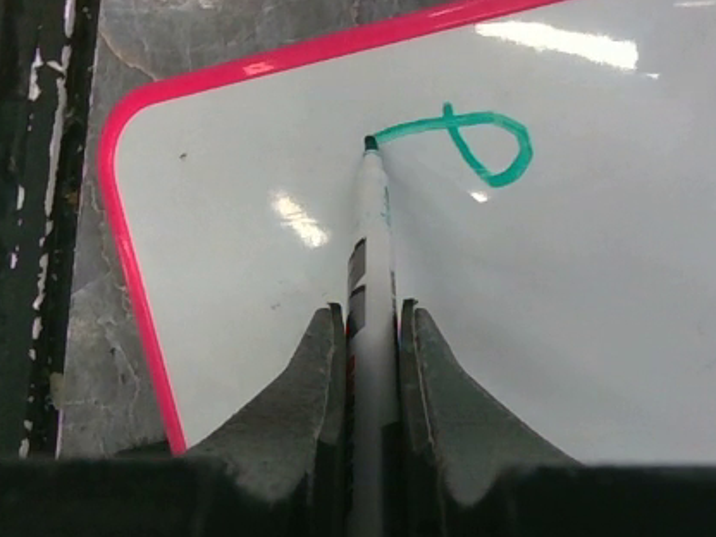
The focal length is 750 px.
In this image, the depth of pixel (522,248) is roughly 17.7 centimeters.
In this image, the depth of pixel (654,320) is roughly 16.9 centimeters.
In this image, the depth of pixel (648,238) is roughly 16.4 centimeters.
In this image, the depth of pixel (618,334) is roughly 17.3 centimeters.
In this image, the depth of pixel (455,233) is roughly 18.2 centimeters.
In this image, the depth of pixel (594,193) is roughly 16.6 centimeters.
